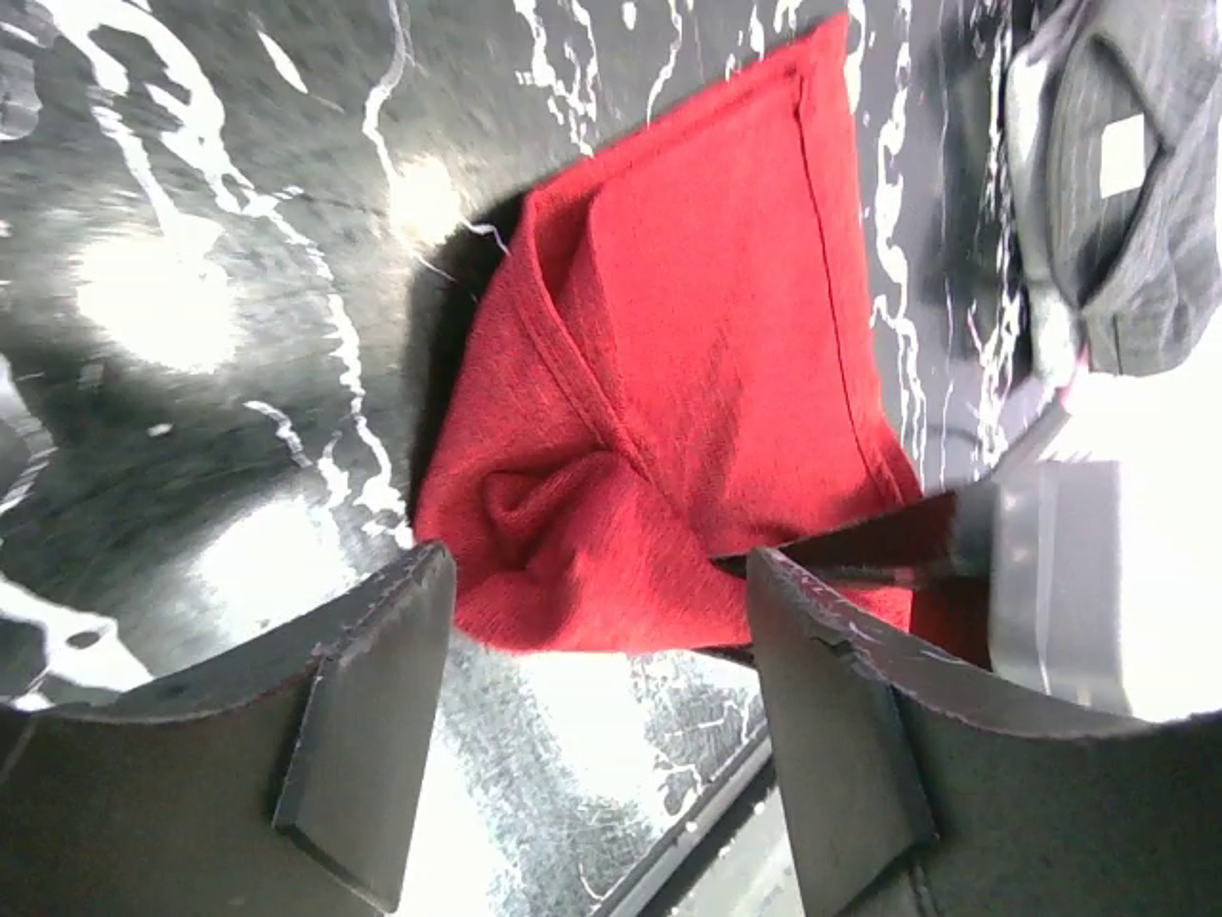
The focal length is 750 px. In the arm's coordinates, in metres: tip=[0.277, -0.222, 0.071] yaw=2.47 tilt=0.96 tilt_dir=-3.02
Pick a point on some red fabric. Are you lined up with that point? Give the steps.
Red fabric: pixel (663, 409)
Spot straight below the gripper: (440, 498)
Error right in the picture ≈ 0.088 m
Error up in the picture ≈ 0.013 m
Picture right, in the arm's axes = (cos(yaw), sin(yaw)) = (cos(2.47), sin(2.47)) = (-0.783, 0.622)
Picture up, in the arm's axes = (-sin(yaw), cos(yaw)) = (-0.622, -0.783)
Move = error right × picture right + error up × picture up = 0.088 × (-0.783, 0.622) + 0.013 × (-0.622, -0.783) = (-0.077, 0.045) m
Target = tip + move = (0.277, -0.222) + (-0.077, 0.045) = (0.200, -0.177) m
Length of the move = √((-0.077)² + 0.045²) = 0.089 m
Lined up (within 0.02 m)? 0.089 ≥ 0.02, so no
